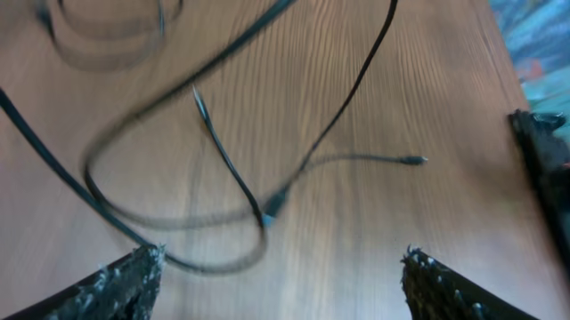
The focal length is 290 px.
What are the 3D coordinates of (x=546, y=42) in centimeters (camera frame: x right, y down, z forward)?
(77.5, -35.3, 85.4)

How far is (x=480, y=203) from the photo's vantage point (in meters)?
0.399

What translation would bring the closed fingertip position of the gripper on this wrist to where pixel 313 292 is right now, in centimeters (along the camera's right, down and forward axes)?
(3.0, 10.2, 20.3)

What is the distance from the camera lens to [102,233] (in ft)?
0.920

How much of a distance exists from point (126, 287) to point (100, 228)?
0.251m

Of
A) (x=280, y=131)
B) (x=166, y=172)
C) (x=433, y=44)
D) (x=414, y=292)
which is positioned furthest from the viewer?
(x=433, y=44)

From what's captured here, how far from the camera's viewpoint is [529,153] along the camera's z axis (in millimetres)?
452

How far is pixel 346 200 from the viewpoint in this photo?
0.355 meters

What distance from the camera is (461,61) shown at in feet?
1.781

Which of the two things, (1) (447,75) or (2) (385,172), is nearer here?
(2) (385,172)

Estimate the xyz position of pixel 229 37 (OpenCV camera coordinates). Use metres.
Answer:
(-0.086, -0.188, 0.441)

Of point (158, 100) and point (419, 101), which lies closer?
point (158, 100)

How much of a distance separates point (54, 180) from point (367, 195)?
0.347m

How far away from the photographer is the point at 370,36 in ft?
1.693

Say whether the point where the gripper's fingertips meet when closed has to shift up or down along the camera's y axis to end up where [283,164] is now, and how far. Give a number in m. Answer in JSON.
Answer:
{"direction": "up", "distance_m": 0.028}

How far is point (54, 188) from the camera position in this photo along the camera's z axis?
11.39 inches

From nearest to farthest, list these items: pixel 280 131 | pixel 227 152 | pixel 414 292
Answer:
1. pixel 414 292
2. pixel 227 152
3. pixel 280 131

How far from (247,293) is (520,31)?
1.036 meters

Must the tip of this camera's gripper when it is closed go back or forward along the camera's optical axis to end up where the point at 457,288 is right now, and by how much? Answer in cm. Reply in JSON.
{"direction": "back", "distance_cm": 2.7}

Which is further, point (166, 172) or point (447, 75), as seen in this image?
point (447, 75)

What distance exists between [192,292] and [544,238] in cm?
46.2

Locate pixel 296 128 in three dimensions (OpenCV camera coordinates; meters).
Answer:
(0.014, -0.043, 0.388)

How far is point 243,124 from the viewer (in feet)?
1.227

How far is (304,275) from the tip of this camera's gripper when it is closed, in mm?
227

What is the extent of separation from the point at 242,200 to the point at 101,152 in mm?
164

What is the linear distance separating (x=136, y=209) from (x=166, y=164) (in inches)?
2.28

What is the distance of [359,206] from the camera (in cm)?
35.5
